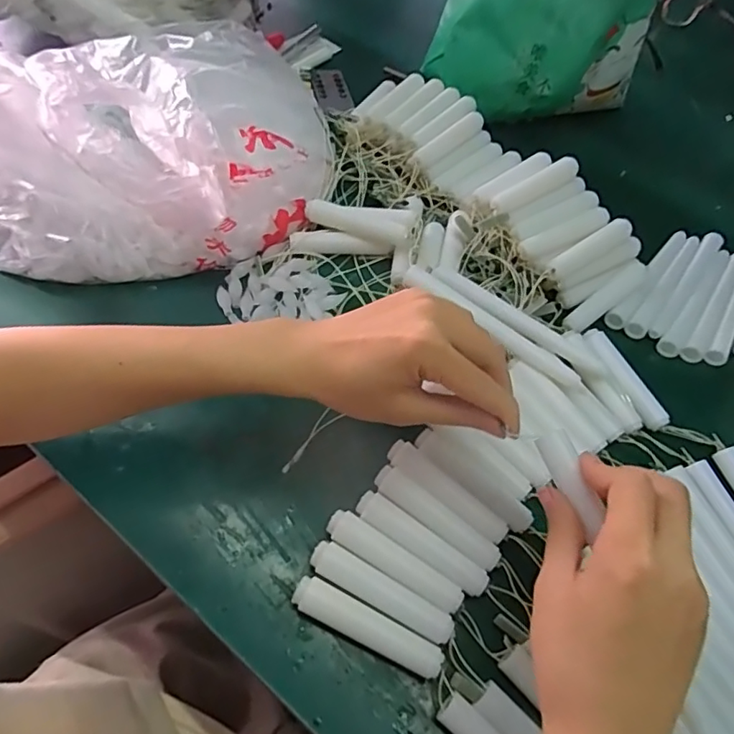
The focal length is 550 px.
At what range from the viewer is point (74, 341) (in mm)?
302

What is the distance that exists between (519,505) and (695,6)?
0.784 meters

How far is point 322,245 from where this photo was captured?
47.7 cm

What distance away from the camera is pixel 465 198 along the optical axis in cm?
49.8

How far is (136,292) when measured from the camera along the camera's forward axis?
0.449 metres

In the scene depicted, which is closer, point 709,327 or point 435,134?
point 709,327

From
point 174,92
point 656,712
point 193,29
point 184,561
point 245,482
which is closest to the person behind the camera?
point 656,712

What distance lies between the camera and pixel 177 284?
1.490ft

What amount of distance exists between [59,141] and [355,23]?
60.1cm

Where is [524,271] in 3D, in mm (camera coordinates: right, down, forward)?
(129, -79, 453)

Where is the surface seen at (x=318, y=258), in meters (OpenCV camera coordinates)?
(-0.041, -0.093, 0.471)

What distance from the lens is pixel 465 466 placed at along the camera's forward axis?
0.369 m

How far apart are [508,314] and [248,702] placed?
0.426m

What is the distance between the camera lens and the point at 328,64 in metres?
0.665

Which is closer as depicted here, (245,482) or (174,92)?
(245,482)

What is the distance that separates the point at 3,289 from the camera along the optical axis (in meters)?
0.441

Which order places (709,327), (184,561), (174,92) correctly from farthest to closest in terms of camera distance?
(709,327), (174,92), (184,561)

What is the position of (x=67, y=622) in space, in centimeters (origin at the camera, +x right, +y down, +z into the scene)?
(-33.0, 28.1, 60.7)

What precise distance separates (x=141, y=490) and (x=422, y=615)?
19.0cm

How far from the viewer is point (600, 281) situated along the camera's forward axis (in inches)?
18.33

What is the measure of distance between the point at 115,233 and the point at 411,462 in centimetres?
29.8

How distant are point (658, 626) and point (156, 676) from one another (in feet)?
1.557

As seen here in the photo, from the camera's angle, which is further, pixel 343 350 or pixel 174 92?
pixel 174 92
